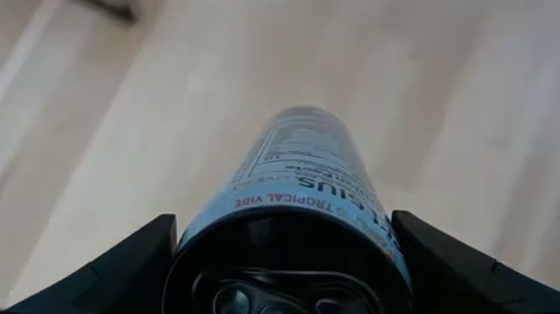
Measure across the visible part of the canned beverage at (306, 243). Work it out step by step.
Physical span ~ 4.5 cm
Edge pixels: (179, 243), (397, 243)
Span in pixels = 397 - 179 = 218 px
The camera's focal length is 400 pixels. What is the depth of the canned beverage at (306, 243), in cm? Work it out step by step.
Depth = focal length * physical span / span in pixels = 400 * 4.5 / 218 = 8.3 cm
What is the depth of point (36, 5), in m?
0.345
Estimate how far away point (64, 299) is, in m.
0.062
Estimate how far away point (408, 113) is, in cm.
37.8
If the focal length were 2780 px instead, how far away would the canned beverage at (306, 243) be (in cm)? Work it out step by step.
Depth = focal length * physical span / span in pixels = 2780 * 4.5 / 218 = 57.4 cm
